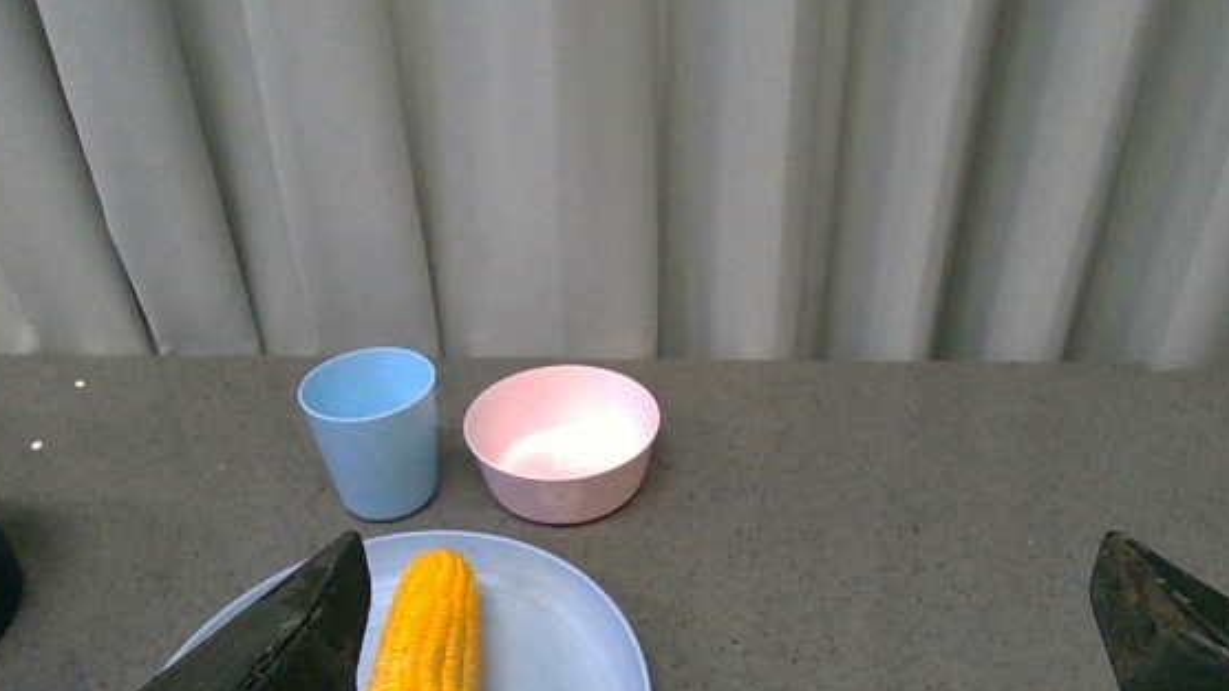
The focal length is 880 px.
- To centre the blue cup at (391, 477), which direction would be counterproductive to pan, right or left?
- Right
- Which side of the frame should the arm head for if it wants to touch the blue cup: left or right?
- Left
